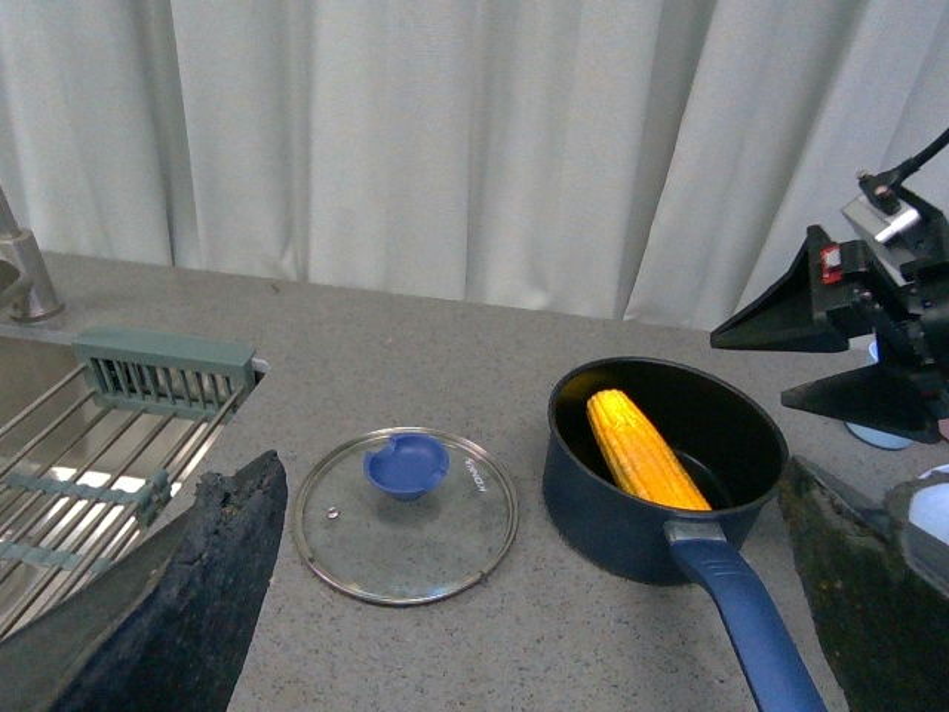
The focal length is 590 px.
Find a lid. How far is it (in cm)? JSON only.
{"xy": [404, 515], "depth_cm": 44.8}
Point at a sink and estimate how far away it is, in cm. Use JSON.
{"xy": [89, 475], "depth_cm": 58.5}
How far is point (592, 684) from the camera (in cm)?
34.9
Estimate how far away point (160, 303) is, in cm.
70.5
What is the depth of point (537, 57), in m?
0.589
